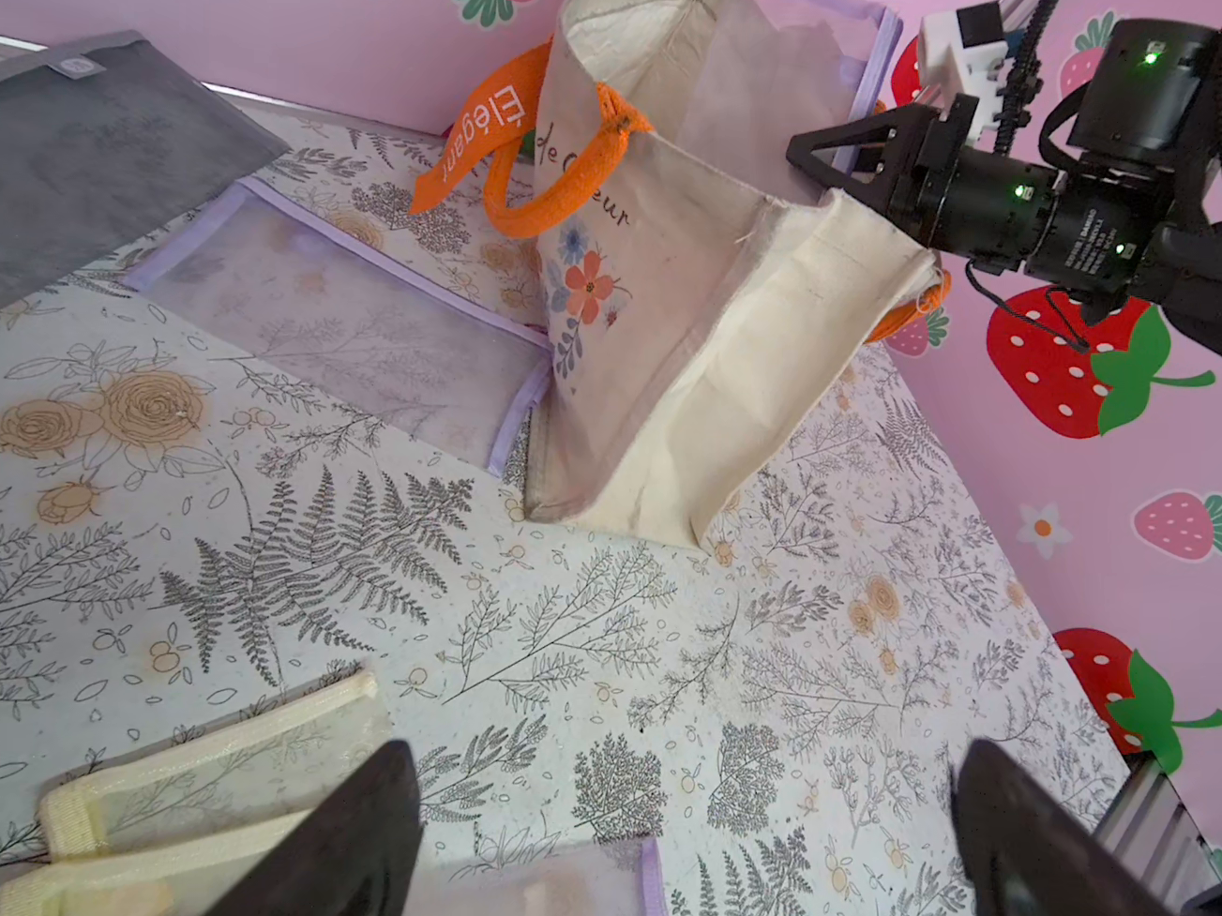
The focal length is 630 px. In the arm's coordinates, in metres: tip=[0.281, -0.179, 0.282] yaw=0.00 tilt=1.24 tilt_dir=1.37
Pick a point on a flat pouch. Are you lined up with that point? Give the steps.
Flat pouch: at (364, 331)
Spot straight below the gripper: (370, 914)
Gap right in the picture ≈ -0.098 m
Gap up in the picture ≈ 0.285 m
Picture right, in the arm's axes = (cos(yaw), sin(yaw)) = (cos(0.00), sin(0.00)) = (1.000, 0.000)
Picture up, in the arm's axes = (-sin(yaw), cos(yaw)) = (0.000, 1.000)
Move = gap right × picture right + gap up × picture up = -0.098 × (1.000, 0.000) + 0.285 × (0.000, 1.000) = (-0.098, 0.285) m
Goal = tip + move = (0.281, -0.179) + (-0.098, 0.285) = (0.183, 0.106) m
Distance to move = √((-0.098)² + 0.285²) = 0.301 m
Lined up (within 0.02 m)? 0.301 ≥ 0.02, so no
